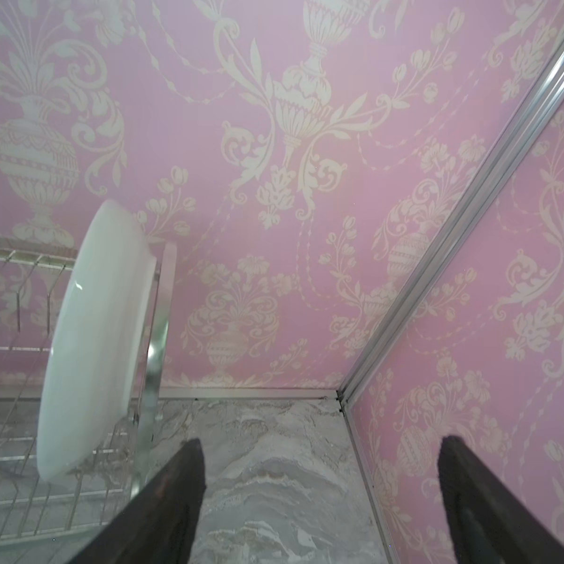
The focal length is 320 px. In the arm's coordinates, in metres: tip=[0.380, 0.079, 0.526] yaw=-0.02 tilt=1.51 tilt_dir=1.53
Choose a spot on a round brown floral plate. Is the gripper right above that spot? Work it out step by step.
Round brown floral plate: pixel (97, 341)
Going straight down, the gripper lands: below the image
Gap right in the image: about -0.113 m
Gap up in the image: about 0.085 m
Image right, in the arm's axes = (cos(yaw), sin(yaw)) = (cos(-0.02), sin(-0.02)) = (1.000, -0.020)
Image up, in the arm's axes = (-sin(yaw), cos(yaw)) = (0.020, 1.000)
Move = gap right * image right + gap up * image up = -0.113 * (1.000, -0.020) + 0.085 * (0.020, 1.000) = (-0.111, 0.087) m
Goal = tip + move = (0.380, 0.079) + (-0.111, 0.087) = (0.269, 0.166) m
Length of the move = sqrt((-0.111)^2 + 0.087^2) = 0.141 m
Lined up (within 0.02 m)? 0.141 >= 0.02, so no
